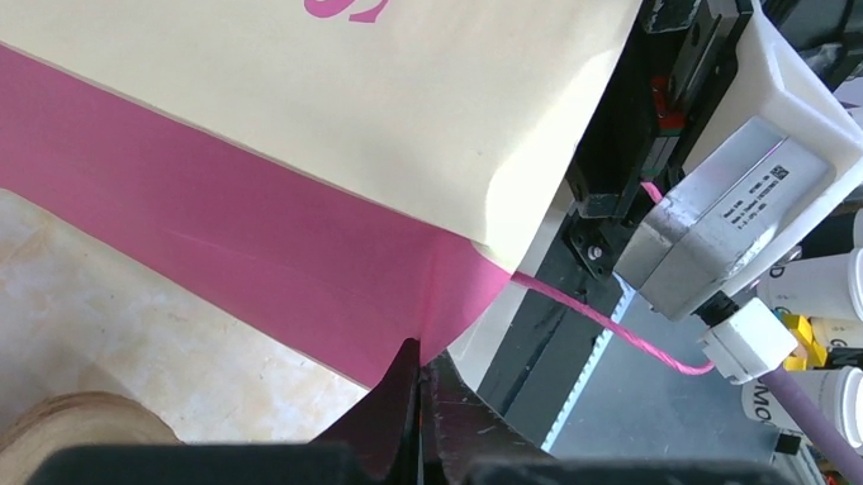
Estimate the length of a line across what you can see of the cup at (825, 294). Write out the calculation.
True size ~ 7.3 cm
Edges: (825, 257), (825, 317)
Size in pixels = 317 - 257 = 60 px
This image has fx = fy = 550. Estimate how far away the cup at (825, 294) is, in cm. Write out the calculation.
Distance = focal length * true size / size in pixels = 550 * 7.3 / 60 = 66.9 cm
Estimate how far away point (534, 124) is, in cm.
11.4
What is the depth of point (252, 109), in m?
0.122
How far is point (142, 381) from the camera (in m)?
0.293
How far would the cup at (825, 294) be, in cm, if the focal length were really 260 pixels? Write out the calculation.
Distance = focal length * true size / size in pixels = 260 * 7.3 / 60 = 31.6 cm
